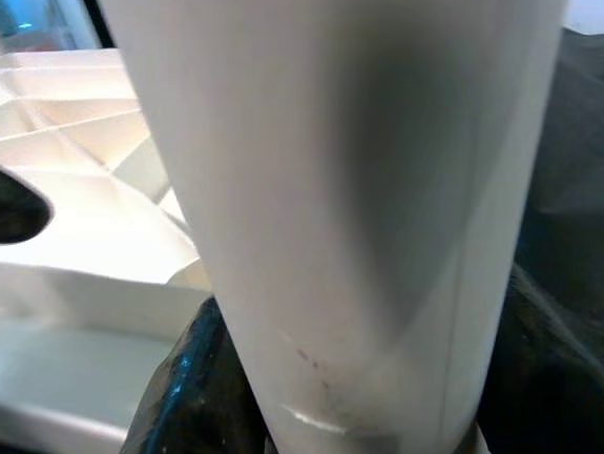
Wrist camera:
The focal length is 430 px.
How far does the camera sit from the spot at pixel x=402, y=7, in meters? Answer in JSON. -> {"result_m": 0.038}
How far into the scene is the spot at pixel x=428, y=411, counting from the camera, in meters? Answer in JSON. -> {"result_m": 0.055}
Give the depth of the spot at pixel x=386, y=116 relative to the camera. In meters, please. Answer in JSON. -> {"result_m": 0.042}
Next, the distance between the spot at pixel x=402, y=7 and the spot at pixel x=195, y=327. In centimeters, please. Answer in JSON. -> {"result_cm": 5.3}
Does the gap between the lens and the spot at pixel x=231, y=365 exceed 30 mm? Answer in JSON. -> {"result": true}
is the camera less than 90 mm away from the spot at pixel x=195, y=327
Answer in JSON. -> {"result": true}
